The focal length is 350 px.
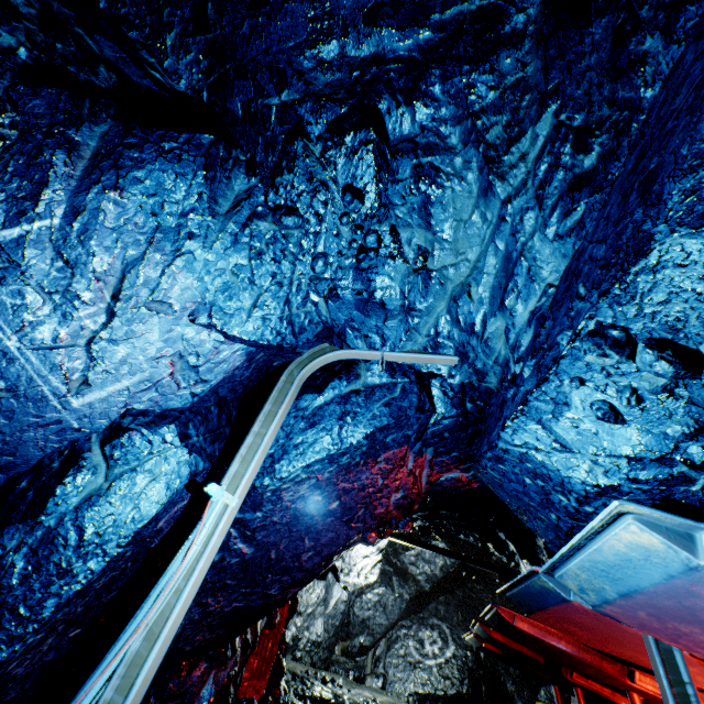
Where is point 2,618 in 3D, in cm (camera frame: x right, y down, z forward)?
(-231, 176, 233)

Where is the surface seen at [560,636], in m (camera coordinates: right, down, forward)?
(3.26, 4.44, 5.50)

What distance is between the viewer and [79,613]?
268 cm

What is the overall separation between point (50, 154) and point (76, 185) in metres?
0.19

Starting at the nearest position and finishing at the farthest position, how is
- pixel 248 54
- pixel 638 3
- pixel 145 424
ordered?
pixel 638 3 < pixel 248 54 < pixel 145 424

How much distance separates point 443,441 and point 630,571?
1936 mm

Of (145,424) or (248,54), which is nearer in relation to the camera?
(248,54)

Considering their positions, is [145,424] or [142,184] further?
[145,424]

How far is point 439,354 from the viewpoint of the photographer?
349cm

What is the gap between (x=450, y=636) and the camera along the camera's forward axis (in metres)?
15.0

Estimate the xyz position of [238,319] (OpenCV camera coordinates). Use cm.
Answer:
(-103, -29, 318)

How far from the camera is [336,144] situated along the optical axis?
8.71ft

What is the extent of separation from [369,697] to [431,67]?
16.3m

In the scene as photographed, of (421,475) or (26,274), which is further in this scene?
(421,475)

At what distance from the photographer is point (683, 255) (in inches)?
50.4

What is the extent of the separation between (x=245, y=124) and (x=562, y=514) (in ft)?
12.3

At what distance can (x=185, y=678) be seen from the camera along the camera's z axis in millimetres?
3764

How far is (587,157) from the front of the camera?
2100mm

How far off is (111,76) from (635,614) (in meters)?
5.31

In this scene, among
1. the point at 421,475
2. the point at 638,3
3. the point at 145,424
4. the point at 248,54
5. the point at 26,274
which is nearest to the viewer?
the point at 638,3

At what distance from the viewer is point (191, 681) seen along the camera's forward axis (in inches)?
150

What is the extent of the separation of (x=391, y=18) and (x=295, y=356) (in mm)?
2807

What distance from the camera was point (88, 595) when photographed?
2.67 m
